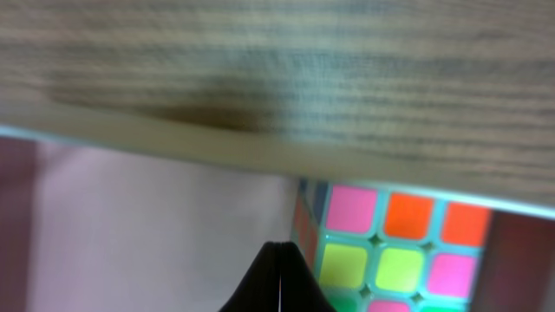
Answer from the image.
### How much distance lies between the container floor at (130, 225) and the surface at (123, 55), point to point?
8.5 cm

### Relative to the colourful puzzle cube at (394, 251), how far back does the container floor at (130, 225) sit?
5.2 cm

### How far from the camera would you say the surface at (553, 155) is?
15.2 cm

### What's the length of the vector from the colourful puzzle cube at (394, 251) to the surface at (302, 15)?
11.3 cm

